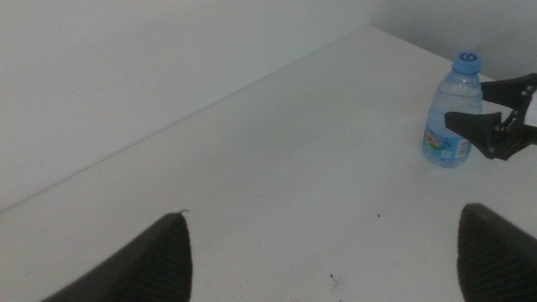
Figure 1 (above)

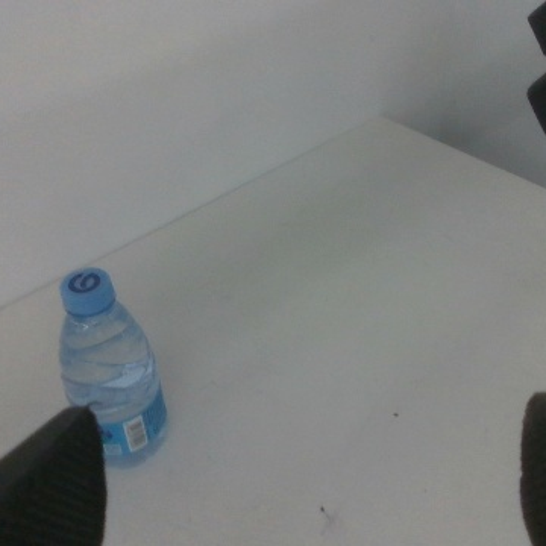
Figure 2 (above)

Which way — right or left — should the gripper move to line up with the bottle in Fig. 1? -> Right.
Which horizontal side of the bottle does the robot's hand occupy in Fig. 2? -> Right.
